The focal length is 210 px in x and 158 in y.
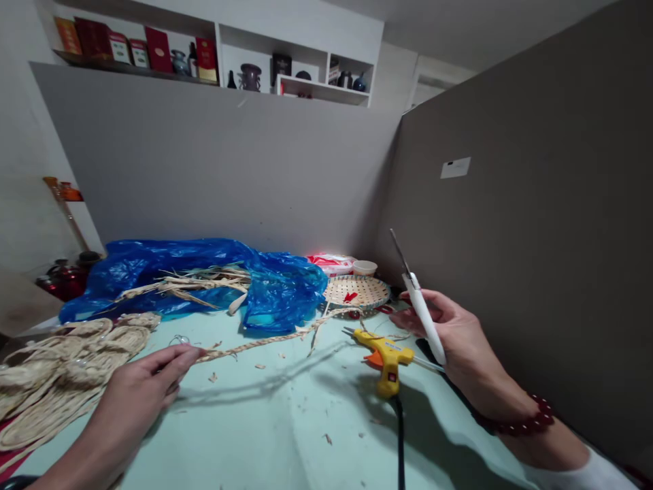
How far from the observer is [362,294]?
552mm

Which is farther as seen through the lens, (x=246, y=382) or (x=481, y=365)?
(x=246, y=382)

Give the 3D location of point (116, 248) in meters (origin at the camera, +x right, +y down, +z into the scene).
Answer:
(-0.479, 0.010, 0.457)

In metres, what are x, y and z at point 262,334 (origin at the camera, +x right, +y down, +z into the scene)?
(-0.115, 0.215, 0.375)

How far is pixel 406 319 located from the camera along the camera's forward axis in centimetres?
25.2

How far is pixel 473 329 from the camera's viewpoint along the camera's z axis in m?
0.235

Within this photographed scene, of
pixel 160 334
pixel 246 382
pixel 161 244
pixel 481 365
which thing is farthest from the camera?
pixel 161 244

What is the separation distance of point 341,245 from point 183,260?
454 millimetres

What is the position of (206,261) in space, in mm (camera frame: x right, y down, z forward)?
(-323, 59, 553)

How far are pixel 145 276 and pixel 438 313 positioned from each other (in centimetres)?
59.2

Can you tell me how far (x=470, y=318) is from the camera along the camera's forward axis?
0.804 ft

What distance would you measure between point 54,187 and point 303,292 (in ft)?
6.436

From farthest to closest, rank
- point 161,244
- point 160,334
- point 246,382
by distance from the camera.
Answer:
point 161,244 → point 160,334 → point 246,382

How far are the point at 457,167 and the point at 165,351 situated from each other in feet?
1.904

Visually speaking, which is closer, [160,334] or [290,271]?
[160,334]

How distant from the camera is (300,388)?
291mm

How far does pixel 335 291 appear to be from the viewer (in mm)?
562

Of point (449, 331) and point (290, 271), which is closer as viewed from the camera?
point (449, 331)

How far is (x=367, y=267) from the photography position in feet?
1.958

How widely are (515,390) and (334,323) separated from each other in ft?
0.943

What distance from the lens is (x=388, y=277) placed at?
0.638 m

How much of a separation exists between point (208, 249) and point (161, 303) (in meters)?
0.176

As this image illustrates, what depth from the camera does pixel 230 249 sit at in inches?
20.15
